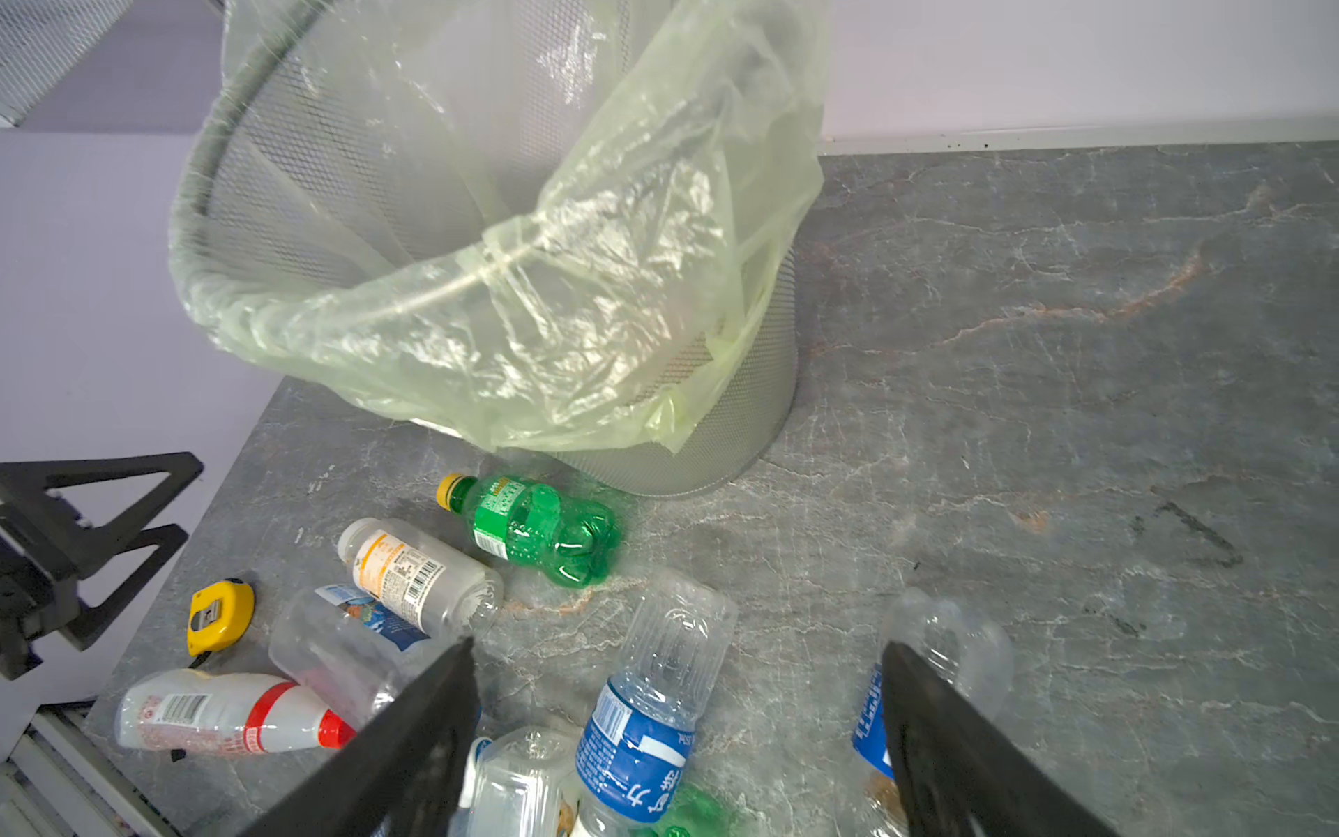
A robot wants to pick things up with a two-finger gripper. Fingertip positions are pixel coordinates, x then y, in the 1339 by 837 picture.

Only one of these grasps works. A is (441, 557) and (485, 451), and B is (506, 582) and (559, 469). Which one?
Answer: B

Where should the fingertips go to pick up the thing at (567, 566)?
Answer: [[516, 579], [557, 475]]

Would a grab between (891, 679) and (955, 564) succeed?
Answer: Yes

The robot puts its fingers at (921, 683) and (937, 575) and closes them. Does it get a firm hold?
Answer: Yes

